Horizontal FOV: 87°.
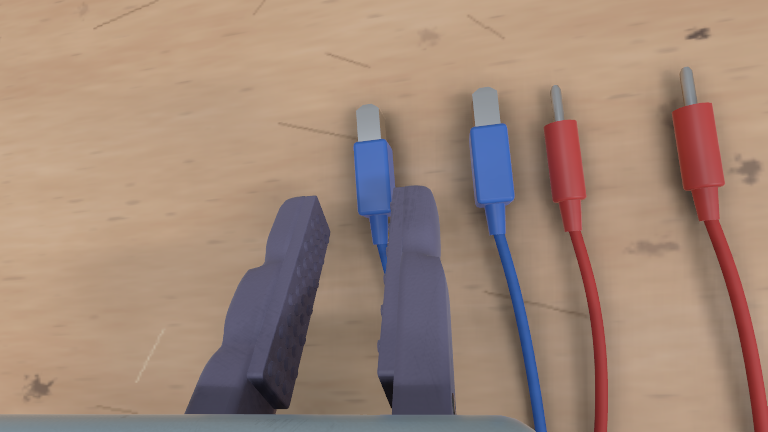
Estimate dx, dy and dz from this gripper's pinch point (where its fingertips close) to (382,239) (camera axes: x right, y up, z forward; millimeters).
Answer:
(-4, -10, 21)

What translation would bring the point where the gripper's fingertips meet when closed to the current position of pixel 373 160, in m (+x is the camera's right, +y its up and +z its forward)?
(-0.007, 0.017, 0.019)

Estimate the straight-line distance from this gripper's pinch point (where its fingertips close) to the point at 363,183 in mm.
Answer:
23

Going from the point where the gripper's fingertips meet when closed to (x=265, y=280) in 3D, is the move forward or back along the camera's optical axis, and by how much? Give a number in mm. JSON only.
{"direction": "back", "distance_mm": 24}

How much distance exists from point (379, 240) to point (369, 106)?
0.05 metres

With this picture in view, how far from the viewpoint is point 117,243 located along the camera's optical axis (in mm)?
169

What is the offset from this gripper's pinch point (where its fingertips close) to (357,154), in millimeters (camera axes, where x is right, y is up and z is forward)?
(-12, 19, 20)

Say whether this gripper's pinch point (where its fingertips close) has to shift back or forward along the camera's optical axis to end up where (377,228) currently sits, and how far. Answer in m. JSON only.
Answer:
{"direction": "forward", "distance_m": 0.021}

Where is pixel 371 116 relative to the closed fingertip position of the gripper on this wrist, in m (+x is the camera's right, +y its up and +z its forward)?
(-0.008, 0.032, 0.022)

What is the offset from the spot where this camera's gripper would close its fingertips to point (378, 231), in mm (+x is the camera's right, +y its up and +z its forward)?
(-5, -8, 21)

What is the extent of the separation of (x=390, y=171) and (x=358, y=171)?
0.037 feet

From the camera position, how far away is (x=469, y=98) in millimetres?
148

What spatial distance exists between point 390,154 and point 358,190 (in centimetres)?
1.8

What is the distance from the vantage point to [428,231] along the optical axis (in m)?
0.10

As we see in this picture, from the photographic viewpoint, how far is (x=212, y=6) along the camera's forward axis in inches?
6.73

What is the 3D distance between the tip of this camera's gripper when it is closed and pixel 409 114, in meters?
0.05

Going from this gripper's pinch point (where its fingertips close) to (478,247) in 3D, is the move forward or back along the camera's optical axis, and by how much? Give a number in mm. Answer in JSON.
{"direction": "forward", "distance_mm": 24}

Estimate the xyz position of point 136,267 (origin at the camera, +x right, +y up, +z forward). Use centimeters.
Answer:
(-10.2, -2.1, 16.7)

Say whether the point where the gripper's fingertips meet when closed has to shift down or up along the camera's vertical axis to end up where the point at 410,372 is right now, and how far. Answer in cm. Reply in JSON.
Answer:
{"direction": "down", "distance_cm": 3.0}

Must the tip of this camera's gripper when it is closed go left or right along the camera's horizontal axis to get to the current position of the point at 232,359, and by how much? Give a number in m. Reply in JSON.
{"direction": "left", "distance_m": 0.033}
